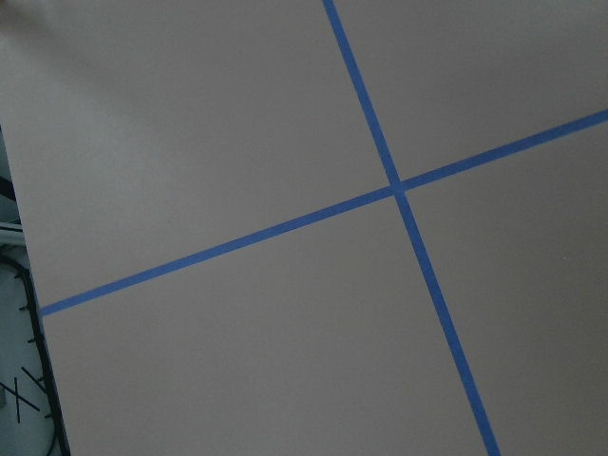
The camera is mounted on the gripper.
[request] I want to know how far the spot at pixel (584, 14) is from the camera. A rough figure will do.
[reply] 39 centimeters
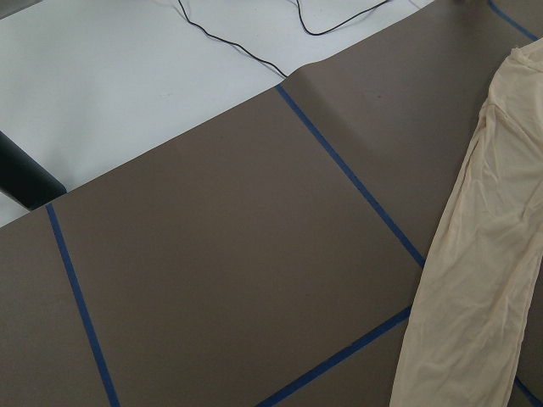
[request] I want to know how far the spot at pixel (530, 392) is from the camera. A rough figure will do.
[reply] 42 centimeters
